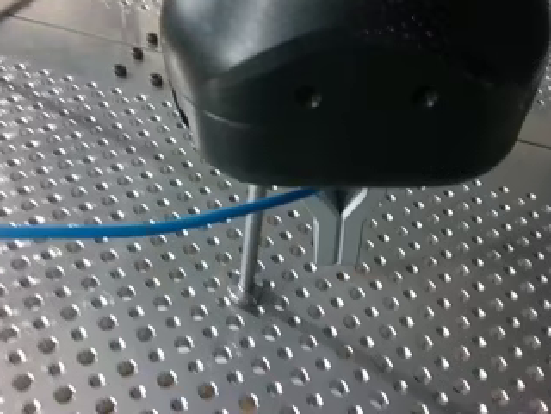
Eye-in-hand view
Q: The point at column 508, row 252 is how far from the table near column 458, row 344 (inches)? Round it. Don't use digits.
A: three inches
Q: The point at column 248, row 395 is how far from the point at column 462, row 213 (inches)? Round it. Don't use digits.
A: eight inches
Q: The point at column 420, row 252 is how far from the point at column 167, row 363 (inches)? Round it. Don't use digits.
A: six inches
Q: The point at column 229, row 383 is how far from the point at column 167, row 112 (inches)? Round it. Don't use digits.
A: nine inches
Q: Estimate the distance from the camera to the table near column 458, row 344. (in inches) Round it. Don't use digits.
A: eleven inches
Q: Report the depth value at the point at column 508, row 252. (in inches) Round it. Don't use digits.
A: thirteen inches
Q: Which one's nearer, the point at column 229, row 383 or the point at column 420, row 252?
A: the point at column 229, row 383
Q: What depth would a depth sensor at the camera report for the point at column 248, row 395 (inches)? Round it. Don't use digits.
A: ten inches
